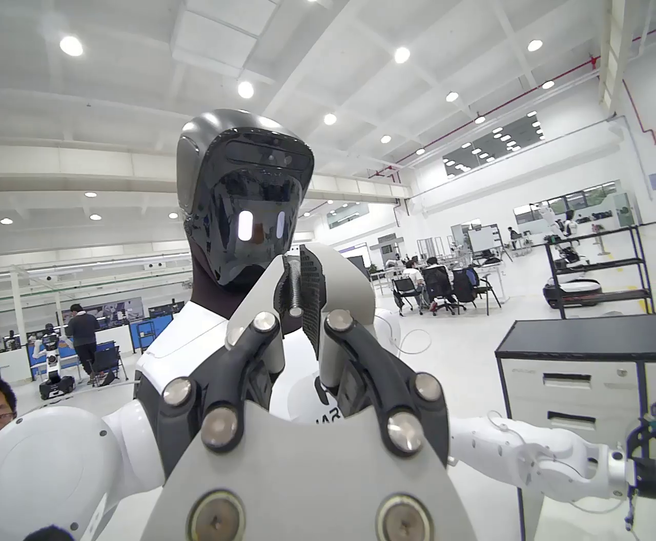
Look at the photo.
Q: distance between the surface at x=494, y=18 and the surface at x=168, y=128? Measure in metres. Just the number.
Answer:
5.41
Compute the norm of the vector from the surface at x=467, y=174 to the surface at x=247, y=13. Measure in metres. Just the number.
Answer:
6.36
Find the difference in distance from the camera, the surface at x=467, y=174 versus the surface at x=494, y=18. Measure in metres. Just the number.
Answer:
3.36
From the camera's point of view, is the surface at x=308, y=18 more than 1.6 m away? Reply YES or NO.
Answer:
YES
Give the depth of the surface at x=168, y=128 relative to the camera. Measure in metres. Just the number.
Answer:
4.05
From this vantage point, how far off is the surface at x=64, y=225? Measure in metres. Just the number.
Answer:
4.93
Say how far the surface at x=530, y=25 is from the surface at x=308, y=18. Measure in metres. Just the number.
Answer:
3.49
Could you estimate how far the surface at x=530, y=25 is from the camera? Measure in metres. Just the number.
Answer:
3.24
